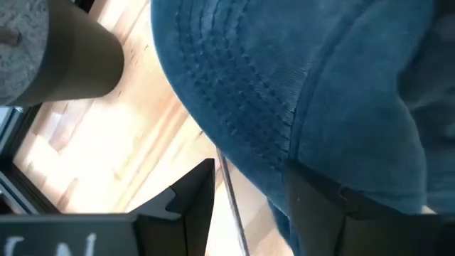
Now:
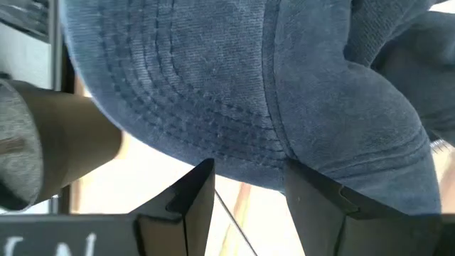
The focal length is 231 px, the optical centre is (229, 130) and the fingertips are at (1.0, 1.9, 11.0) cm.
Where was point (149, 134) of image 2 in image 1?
[180, 75]
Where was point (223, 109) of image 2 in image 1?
[258, 85]
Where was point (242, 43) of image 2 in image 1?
[306, 36]
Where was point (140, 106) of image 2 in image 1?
[188, 45]
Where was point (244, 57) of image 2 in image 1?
[301, 48]
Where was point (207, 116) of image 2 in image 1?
[240, 85]
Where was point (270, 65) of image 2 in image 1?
[320, 67]
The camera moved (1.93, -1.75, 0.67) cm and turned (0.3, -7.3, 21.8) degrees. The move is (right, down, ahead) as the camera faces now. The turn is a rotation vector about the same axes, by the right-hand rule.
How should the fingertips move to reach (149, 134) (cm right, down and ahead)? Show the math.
In image 1: (180, 75)
Lens distortion: small
Corrected for the turn = (180, 75) rotated by (-0.3, 7.3, -21.8) degrees = (193, 94)
Disparity in x = 193 - 149 = 44 px
Pixels from centre = 193 - 229 = -36 px
Depth = (focal length * move right - pixels from centre * move ahead) / disparity = (231 * 1.93 - (-36) * 0.67) / 44 = (445.83 - (-24.12)) / 44 = 469.95 / 44 = 10.7 cm
Right of the camera = (x - centre x) * depth / focal length = (149 - 229) * 10.7 / 231 = -3.7 cm
Down from the camera = (y - centre y) * depth / focal length = (134 - 130) * 10.7 / 231 = 0.2 cm
From the fingertips = (right, down, depth) - fingertips = (-3.7, 0.2, 10.7) - (1.0, 1.9, 11.0) = (-4.7, -1.7, -0.3) cm
If I closed now, would that point be between the fingertips? maybe
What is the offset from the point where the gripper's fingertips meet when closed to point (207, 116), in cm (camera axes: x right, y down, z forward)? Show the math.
In image 1: (240, 85)
Lens distortion: small
Corrected for the turn = (240, 85) rotated by (-0.3, 7.3, -21.8) degrees = (252, 79)
Disparity in x = 252 - 207 = 45 px
Pixels from centre = 252 - 229 = 23 px
Depth = (focal length * move right - pixels from centre * move ahead) / disparity = (231 * 1.93 - 23 * 0.67) / 45 = (445.83 - 15.41) / 45 = 430.42 / 45 = 9.6 cm
Right of the camera = (x - centre x) * depth / focal length = (207 - 229) * 9.6 / 231 = -0.9 cm
Down from the camera = (y - centre y) * depth / focal length = (116 - 130) * 9.6 / 231 = -0.6 cm
From the fingertips = (right, down, depth) - fingertips = (-0.9, -0.6, 9.6) - (1.0, 1.9, 11.0) = (-1.9, -2.5, -1.4) cm
If I closed now, would that point be between the fingertips? no
